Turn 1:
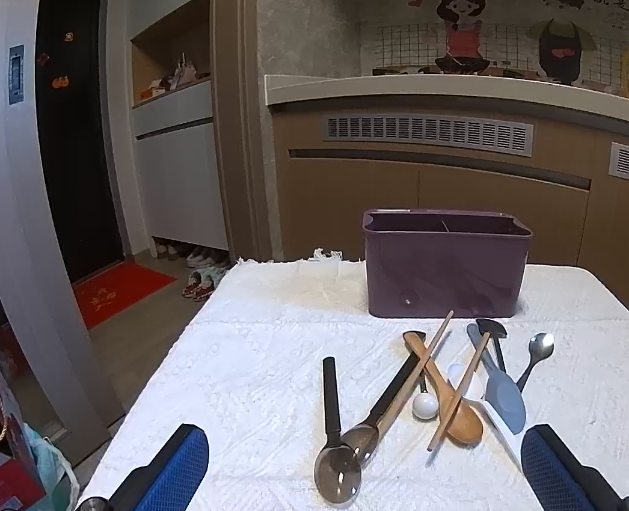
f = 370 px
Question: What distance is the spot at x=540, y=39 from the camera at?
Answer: approx. 1028 millimeters

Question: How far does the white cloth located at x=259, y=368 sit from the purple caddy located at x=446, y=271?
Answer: approx. 221 millimeters

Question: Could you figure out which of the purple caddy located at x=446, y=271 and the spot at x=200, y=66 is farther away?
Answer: the spot at x=200, y=66

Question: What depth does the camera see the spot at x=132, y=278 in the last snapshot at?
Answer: approx. 1985 millimeters

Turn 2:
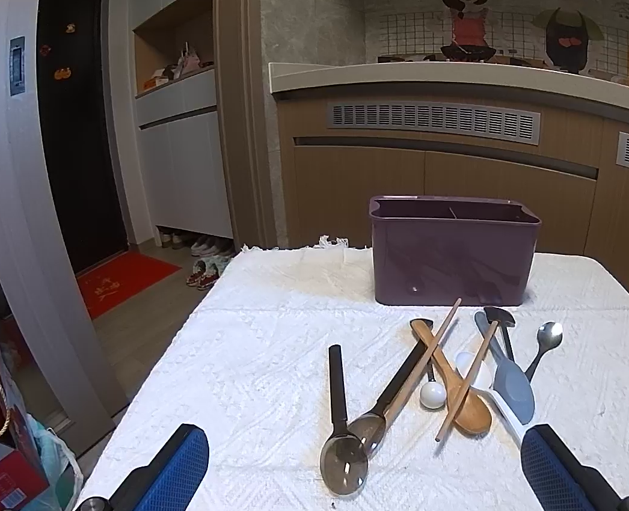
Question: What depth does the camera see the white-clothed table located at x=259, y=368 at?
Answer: approx. 333 millimeters

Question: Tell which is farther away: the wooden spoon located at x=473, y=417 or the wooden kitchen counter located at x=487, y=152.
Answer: the wooden kitchen counter

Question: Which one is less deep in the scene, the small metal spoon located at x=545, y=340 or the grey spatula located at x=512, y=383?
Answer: the grey spatula

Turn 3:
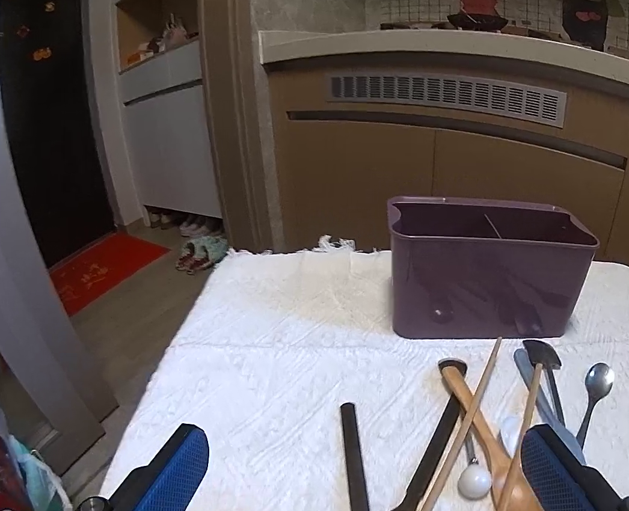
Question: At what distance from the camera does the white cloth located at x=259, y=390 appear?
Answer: approx. 290 millimeters

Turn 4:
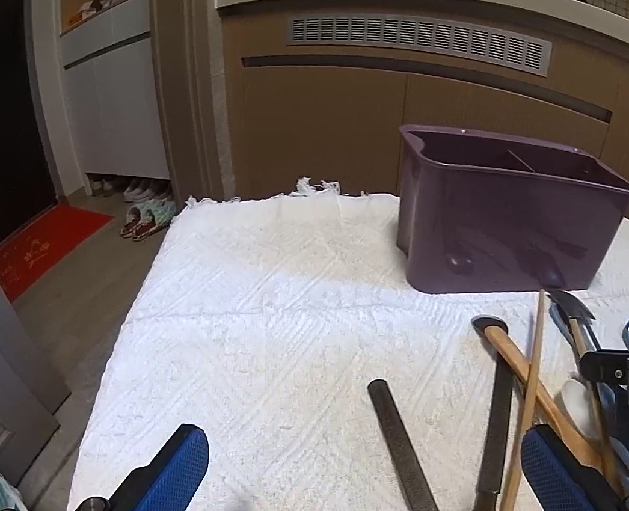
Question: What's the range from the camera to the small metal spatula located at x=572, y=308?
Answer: approx. 243 millimeters

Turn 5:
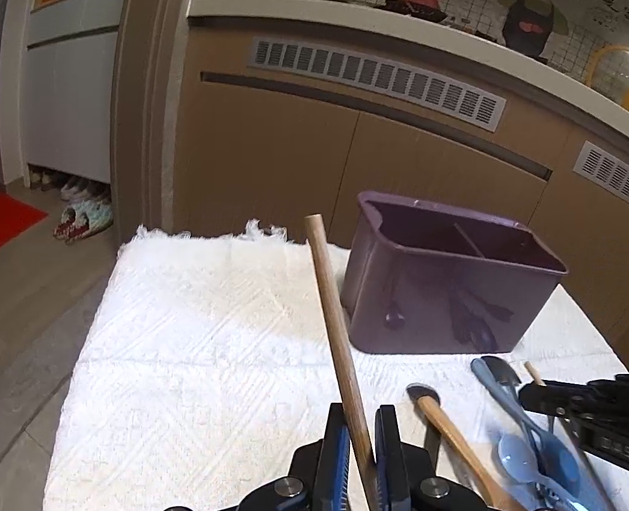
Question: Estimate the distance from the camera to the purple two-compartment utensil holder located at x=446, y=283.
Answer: approx. 263 millimeters

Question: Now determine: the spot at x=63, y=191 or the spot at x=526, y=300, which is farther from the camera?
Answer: the spot at x=63, y=191

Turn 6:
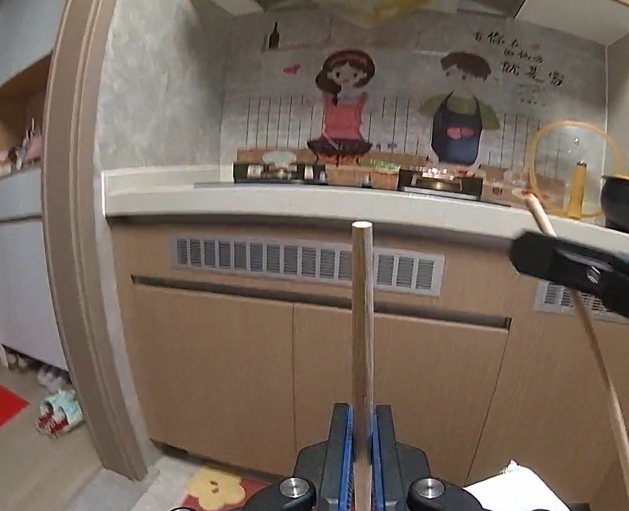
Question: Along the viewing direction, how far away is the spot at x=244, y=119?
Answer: approx. 1314 millimeters

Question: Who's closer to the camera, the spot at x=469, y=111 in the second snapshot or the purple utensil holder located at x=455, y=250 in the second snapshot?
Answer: the purple utensil holder located at x=455, y=250 in the second snapshot

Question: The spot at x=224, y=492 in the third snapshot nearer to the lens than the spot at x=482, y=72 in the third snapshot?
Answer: yes

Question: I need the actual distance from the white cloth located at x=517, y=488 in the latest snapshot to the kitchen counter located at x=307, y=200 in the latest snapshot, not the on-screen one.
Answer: approx. 584 millimeters

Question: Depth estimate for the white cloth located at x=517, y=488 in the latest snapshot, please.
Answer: approx. 359 millimeters

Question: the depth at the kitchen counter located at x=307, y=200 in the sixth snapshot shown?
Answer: approx. 682 millimeters

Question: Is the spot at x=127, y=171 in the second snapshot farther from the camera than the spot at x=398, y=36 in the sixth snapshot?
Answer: yes

